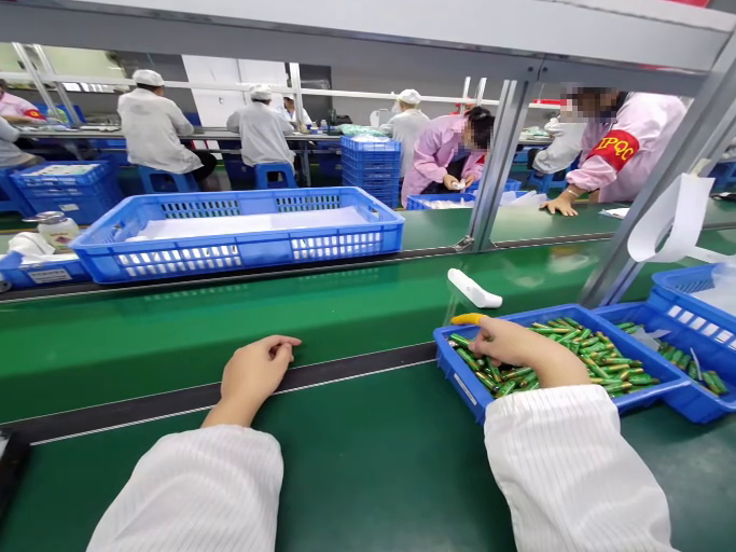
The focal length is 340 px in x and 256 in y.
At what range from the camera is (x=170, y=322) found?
609 mm

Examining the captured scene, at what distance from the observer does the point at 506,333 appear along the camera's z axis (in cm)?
33.9

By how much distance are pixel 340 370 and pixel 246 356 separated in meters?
0.120

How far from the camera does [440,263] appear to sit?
85.2 centimetres

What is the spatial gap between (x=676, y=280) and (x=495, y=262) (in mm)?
1134

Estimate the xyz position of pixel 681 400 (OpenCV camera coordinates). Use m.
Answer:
(0.374, 0.197, 0.376)

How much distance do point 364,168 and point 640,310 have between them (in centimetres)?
282.0

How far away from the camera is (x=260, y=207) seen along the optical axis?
1.015 meters

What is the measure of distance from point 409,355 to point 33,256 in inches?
27.99

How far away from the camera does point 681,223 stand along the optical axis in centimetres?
35.1

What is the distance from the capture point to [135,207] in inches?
34.54

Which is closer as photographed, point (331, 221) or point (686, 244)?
point (686, 244)

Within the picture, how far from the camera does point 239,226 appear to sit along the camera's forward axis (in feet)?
3.164

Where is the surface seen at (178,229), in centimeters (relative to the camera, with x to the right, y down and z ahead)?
(-48.5, -16.2, 91.1)

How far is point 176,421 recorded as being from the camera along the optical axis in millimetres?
391

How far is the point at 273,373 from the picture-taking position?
40.1 cm

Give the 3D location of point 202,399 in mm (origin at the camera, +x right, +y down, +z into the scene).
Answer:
(-194, 193, 422)

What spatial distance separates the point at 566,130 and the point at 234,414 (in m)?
5.085

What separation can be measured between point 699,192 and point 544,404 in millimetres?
362
